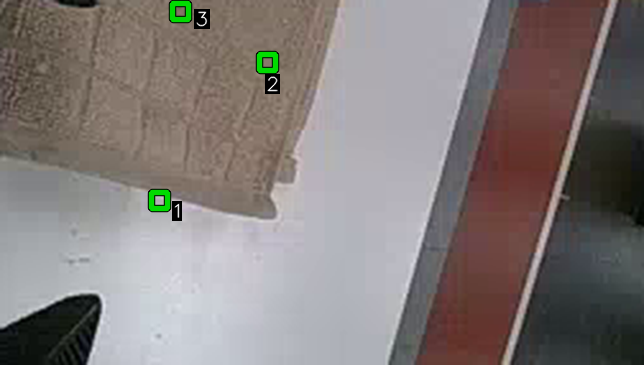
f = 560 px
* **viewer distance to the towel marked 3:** 9.3 in
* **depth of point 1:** 10.7 in
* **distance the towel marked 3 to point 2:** 2.2 in
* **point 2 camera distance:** 10.9 in
